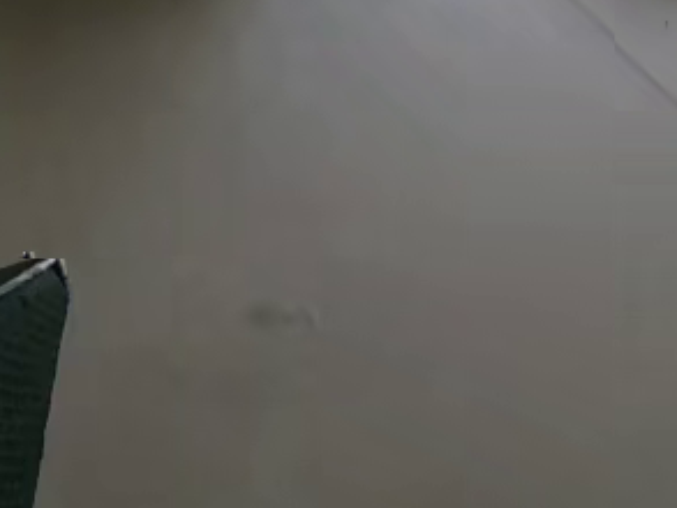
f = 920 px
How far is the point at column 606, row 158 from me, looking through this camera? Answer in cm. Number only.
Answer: 33.1
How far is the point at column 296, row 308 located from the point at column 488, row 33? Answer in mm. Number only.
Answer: 174
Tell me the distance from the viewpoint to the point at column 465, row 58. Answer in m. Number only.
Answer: 0.342
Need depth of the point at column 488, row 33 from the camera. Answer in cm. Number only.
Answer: 36.0
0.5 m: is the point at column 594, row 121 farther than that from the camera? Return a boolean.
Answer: false
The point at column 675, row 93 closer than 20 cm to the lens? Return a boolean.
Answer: false
